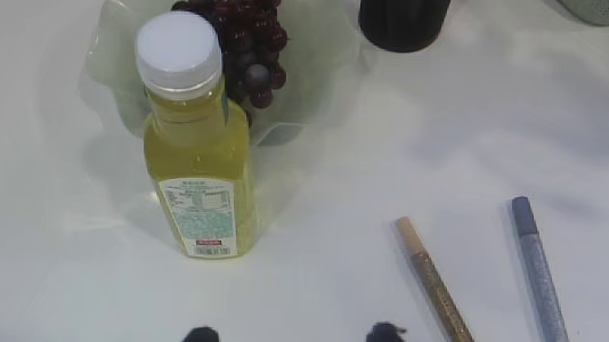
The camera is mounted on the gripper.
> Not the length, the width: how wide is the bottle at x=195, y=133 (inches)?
2.4 in
